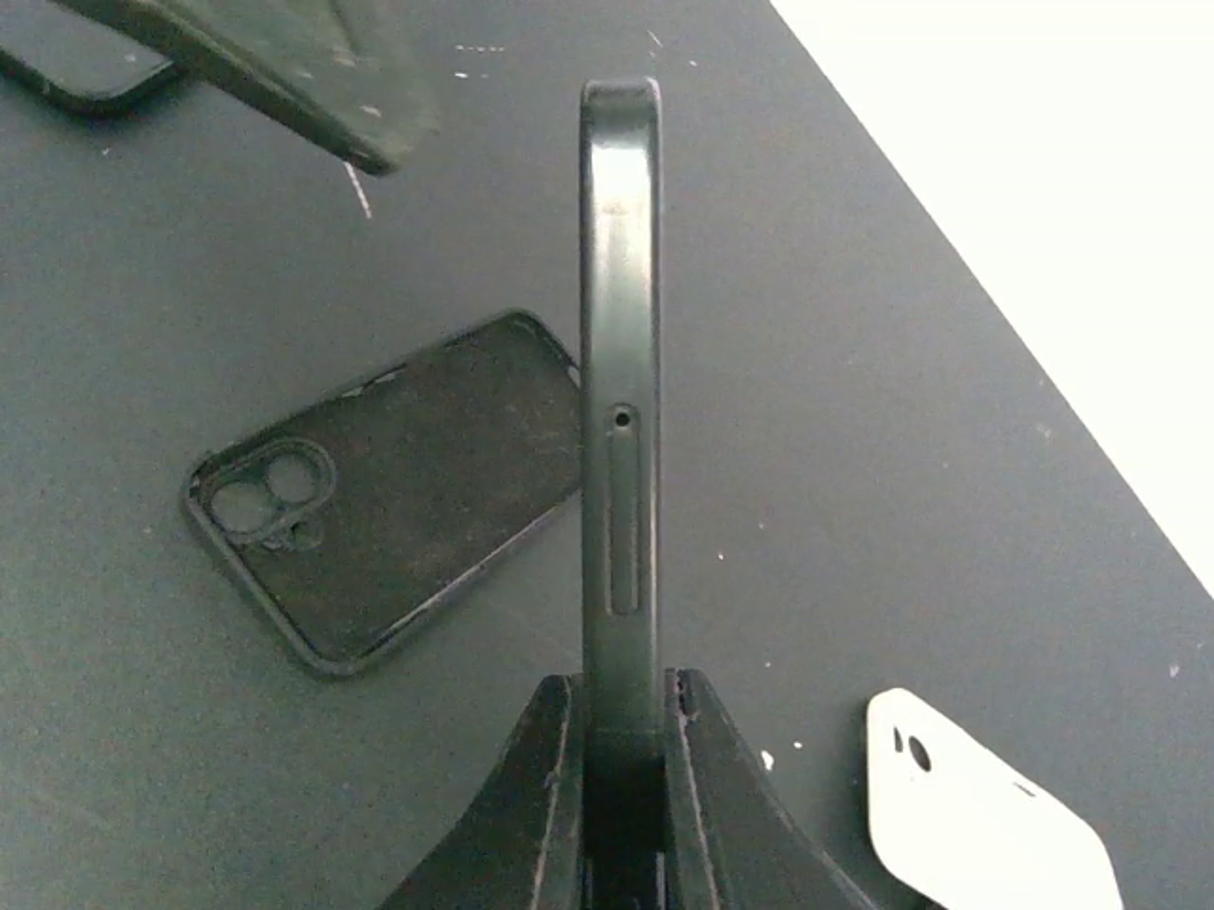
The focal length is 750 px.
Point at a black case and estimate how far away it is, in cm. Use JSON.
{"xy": [389, 497], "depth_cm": 23.9}
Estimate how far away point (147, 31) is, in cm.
8.7
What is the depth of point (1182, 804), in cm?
41.9
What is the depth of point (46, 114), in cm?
23.3
